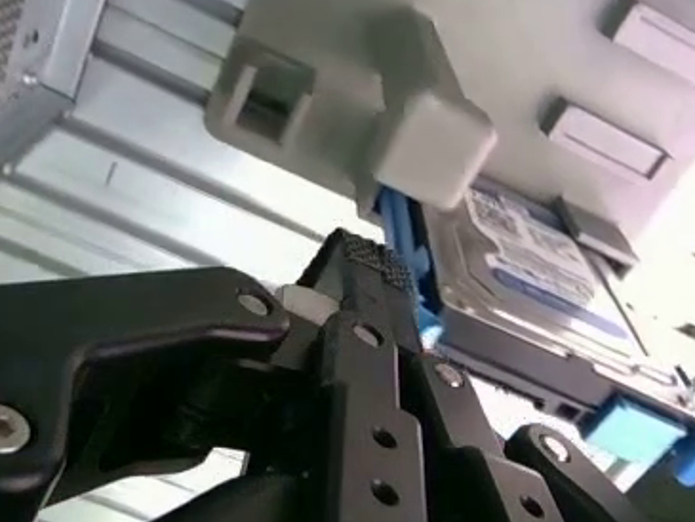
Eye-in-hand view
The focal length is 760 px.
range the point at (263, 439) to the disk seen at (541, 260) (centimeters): 21.5
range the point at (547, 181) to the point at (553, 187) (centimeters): 0.4
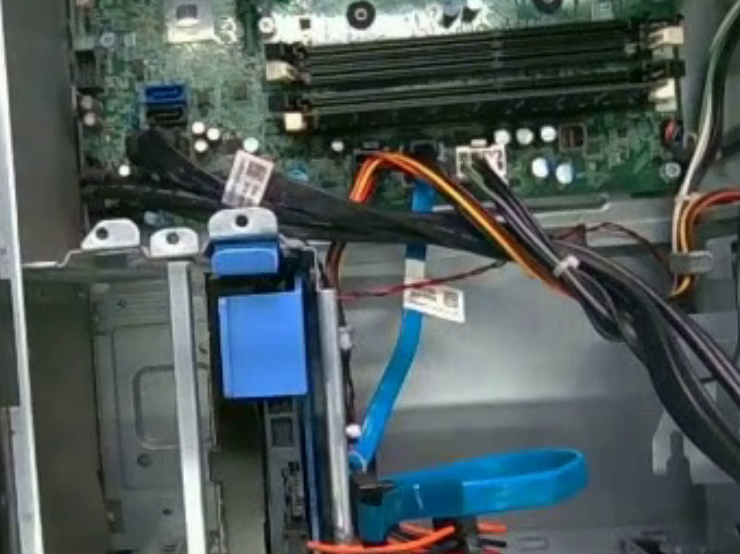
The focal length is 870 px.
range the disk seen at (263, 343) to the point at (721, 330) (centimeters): 18.1
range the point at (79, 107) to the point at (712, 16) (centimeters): 26.1
